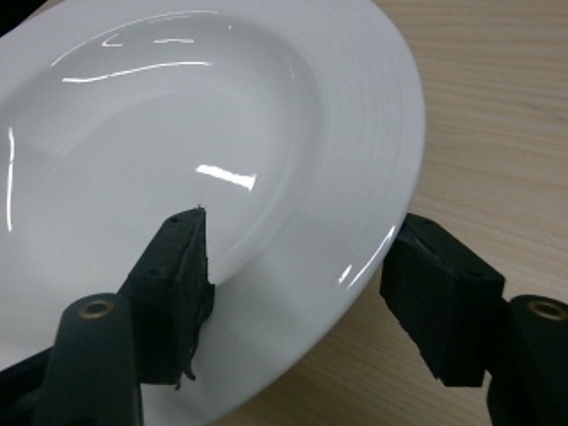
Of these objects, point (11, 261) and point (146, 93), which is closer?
point (11, 261)

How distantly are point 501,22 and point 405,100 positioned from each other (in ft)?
0.614

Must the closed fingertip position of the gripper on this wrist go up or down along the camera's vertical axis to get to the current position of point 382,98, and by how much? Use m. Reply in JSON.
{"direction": "up", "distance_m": 0.037}

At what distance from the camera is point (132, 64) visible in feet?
0.604

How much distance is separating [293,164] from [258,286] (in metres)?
0.052

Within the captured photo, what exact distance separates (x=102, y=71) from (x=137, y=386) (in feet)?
0.578

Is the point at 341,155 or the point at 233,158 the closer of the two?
the point at 341,155

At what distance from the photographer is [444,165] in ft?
0.621

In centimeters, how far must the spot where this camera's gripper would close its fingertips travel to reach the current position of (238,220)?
2.5

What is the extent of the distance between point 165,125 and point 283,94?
0.057 meters

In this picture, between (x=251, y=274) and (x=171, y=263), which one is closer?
(x=171, y=263)

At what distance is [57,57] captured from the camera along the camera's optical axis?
0.591 feet

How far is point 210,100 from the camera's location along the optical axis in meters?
0.170

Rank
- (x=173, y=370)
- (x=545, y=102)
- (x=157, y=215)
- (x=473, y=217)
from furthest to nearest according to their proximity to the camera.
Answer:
(x=545, y=102) → (x=473, y=217) → (x=157, y=215) → (x=173, y=370)

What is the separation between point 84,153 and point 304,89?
0.357 ft

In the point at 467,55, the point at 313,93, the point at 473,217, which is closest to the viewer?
the point at 313,93

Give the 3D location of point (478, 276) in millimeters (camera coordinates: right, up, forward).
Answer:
(35, -11, 72)

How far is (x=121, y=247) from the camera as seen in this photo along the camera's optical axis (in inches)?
5.71

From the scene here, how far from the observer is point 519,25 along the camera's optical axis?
0.230 metres

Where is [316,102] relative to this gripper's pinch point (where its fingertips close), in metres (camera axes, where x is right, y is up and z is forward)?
(0.008, 0.041, 0.009)

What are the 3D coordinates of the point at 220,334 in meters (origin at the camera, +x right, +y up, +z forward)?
(-0.014, -0.027, 0.085)

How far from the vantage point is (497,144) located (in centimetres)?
19.0

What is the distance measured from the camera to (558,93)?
0.653 feet

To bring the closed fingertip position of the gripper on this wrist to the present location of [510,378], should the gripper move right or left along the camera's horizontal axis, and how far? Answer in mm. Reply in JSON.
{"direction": "right", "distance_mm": 35}

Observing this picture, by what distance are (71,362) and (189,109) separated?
0.137m

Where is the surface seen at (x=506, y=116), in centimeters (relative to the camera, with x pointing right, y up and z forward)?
(11.1, 4.8, 19.8)

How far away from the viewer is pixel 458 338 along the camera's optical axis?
73mm
